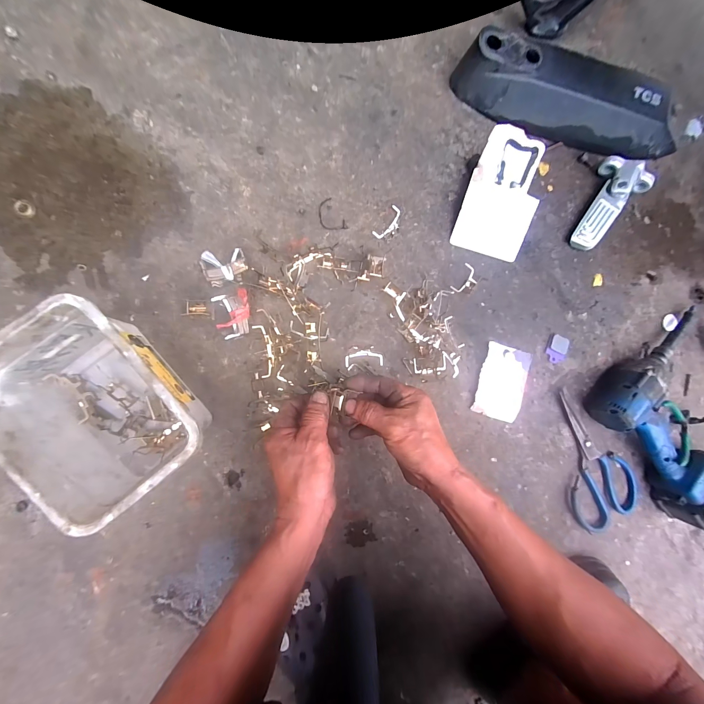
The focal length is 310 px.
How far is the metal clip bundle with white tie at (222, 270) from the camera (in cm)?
39.3
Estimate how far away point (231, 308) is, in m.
0.37
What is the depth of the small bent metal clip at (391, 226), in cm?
44.2
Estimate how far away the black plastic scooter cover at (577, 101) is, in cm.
45.6
